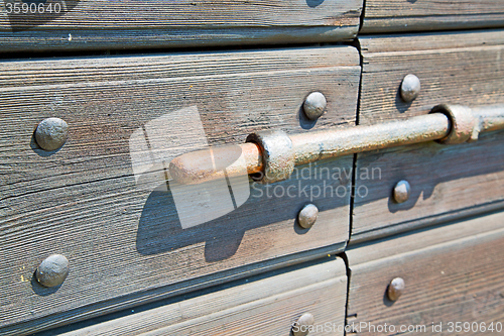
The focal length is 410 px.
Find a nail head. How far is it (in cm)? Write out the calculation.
Location: (52, 270)
Edges: (39, 283), (66, 258)
Size in pixels = sqrt((66 - 39)**2 + (283 - 258)**2) = 37 px
True size ~ 2.6 cm
Distance from the camera = focal length * true size / size in pixels = 410 * 2.6 / 37 = 28.8 cm
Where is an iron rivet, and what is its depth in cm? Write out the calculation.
Location: (51, 133)
Edges: (39, 145), (64, 121)
Size in pixels = sqrt((64 - 39)**2 + (145 - 121)**2) = 35 px
True size ~ 2.4 cm
Distance from the camera = focal length * true size / size in pixels = 410 * 2.4 / 35 = 28.1 cm
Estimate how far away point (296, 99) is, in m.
0.36
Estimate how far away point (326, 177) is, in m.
0.39
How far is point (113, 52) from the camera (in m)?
0.32
